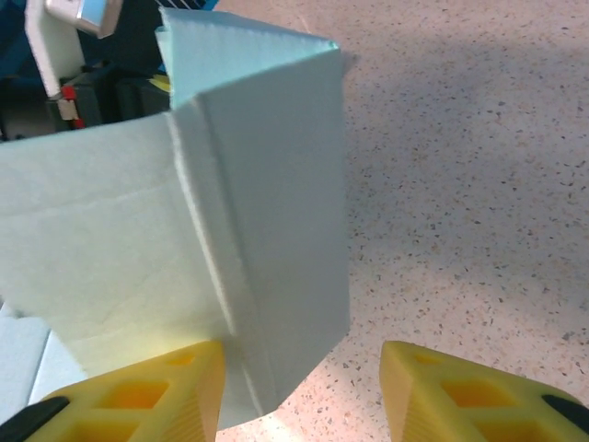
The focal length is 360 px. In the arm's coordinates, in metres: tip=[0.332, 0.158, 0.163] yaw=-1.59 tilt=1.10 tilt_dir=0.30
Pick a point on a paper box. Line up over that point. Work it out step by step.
Paper box: pixel (160, 234)
Spot straight below the gripper: (444, 403)
Error right in the image: about -0.006 m
Error up in the image: about 0.018 m
Image right, in the arm's axes = (cos(yaw), sin(yaw)) = (cos(-1.59), sin(-1.59)) = (-0.019, -1.000)
Image up, in the arm's axes = (-sin(yaw), cos(yaw)) = (1.000, -0.019)
Move = error right * image right + error up * image up = -0.006 * (-0.019, -1.000) + 0.018 * (1.000, -0.019) = (0.018, 0.006) m
Target = tip + move = (0.332, 0.158) + (0.018, 0.006) = (0.350, 0.164) m
Distance to move = sqrt(0.018^2 + 0.006^2) = 0.019 m
Lined up before moving (within 0.02 m)? 0.019 < 0.02, so yes
